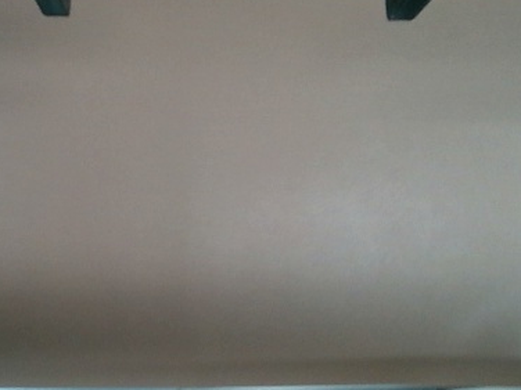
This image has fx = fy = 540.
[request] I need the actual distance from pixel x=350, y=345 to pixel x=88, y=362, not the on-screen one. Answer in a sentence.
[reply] I'd say 27.7 cm.
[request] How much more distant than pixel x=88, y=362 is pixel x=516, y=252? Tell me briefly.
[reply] 9.9 cm behind.
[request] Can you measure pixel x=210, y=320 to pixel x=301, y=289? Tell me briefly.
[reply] Approximately 10.2 cm.
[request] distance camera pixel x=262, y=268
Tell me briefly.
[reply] Close to 56.6 cm.
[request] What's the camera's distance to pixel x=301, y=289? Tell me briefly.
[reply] Estimated at 57.6 cm.
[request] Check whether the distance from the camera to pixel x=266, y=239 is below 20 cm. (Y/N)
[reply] N
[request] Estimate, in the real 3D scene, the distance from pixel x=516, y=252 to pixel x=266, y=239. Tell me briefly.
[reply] Roughly 28.0 cm.
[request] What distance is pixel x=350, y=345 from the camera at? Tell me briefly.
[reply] About 58.9 cm from the camera.
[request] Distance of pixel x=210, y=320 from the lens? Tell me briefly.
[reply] Close to 55.5 cm.
